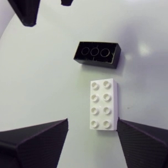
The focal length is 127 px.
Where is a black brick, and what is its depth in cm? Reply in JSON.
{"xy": [97, 54], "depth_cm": 17.1}
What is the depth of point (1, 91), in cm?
33.5
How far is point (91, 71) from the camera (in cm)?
19.5
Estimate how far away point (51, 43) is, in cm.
25.8
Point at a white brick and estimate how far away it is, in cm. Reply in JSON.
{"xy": [103, 104], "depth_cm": 16.5}
